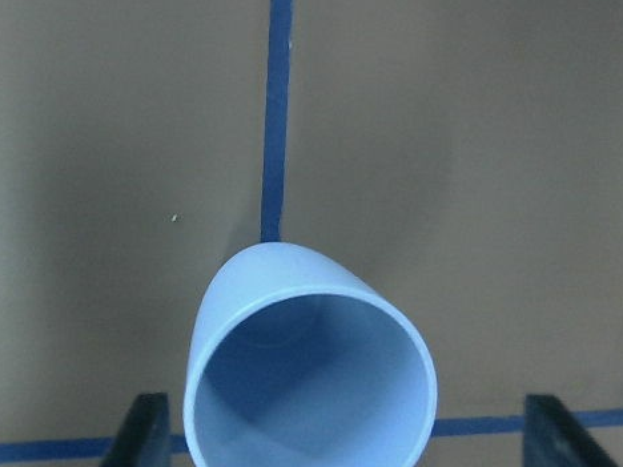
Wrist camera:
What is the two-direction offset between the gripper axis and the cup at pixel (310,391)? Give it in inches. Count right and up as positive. [-0.2, -1.5]
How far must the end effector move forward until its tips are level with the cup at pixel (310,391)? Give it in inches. 3.9
